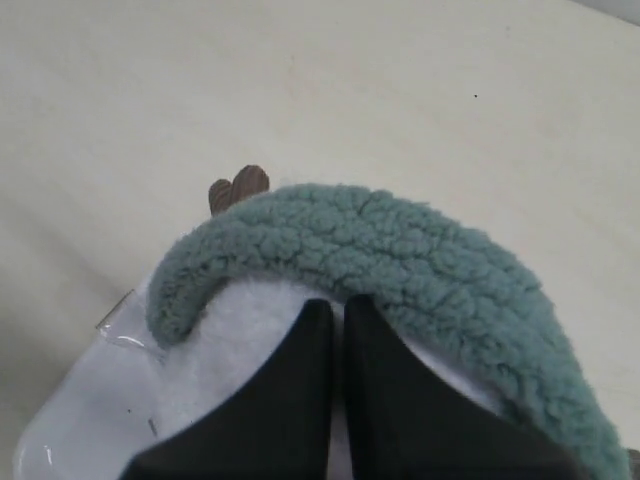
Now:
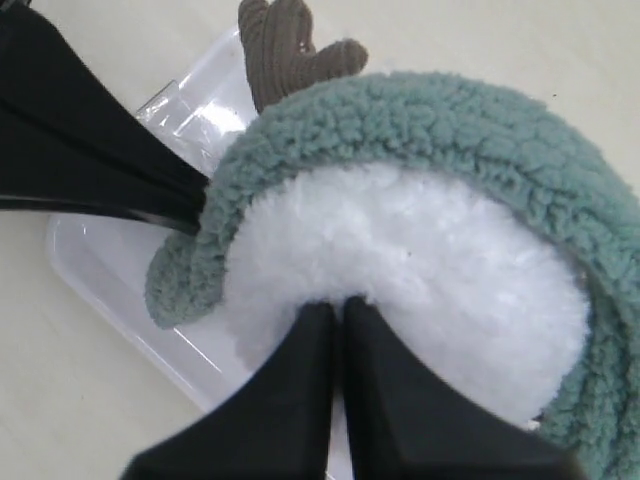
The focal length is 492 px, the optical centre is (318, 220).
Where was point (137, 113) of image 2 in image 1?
[99, 326]
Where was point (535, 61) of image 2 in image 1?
[462, 217]
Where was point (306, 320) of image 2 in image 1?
on the gripper
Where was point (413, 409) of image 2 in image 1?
on the gripper
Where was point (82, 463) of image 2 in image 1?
out of view
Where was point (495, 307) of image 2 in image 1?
out of view
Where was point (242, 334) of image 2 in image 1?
out of view
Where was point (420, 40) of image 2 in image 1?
hidden
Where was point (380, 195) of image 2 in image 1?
hidden
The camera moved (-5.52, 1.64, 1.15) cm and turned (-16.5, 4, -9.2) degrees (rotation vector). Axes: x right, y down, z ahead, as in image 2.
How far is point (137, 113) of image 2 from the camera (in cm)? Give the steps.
Same point in image 1: (99, 326)
Lens distortion: small
Corrected for the turn = (99, 326) rotated by (16.5, -4, 9.2) degrees = (56, 144)
Parallax in x = 56 - 137 = -81 px
Pixels from centre = 56 - 318 = -262 px
Depth = (focal length · move right - pixels from centre · move ahead) / parallax = (492 · (-5.52) - (-262) · 1.15) / (-81) = (-2715.84 - (-301.3)) / (-81) = -2414.54 / (-81) = 29.8 cm
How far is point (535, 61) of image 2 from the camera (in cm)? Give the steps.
Same point in image 1: (462, 217)
Lens distortion: small
Corrected for the turn = (462, 217) rotated by (16.5, -4, 9.2) degrees = (440, 94)
Parallax in x = 440 - 535 = -95 px
Pixels from centre = 440 - 318 = 122 px
Depth = (focal length · move right - pixels from centre · move ahead) / parallax = (492 · (-5.52) - 122 · 1.15) / (-95) = (-2715.84 - 140.3) / (-95) = -2856.14 / (-95) = 30.1 cm
